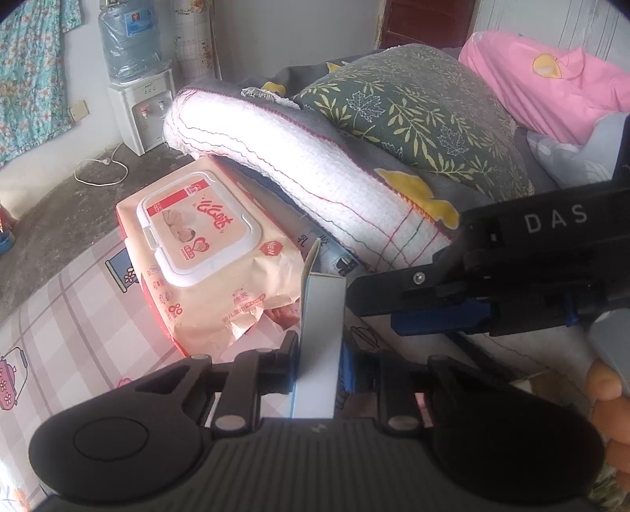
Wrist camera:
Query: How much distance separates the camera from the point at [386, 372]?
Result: In camera coordinates, the point at [386, 372] has a depth of 0.087 m.
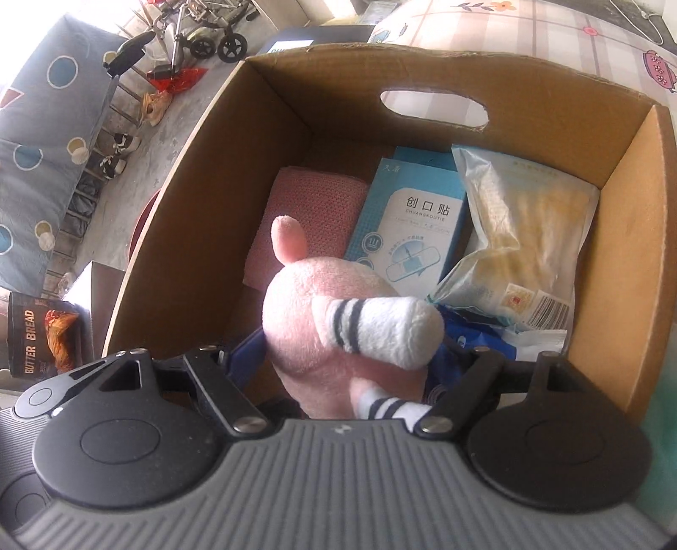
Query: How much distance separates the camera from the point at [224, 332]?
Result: In camera coordinates, the point at [224, 332] has a depth of 0.291 m.
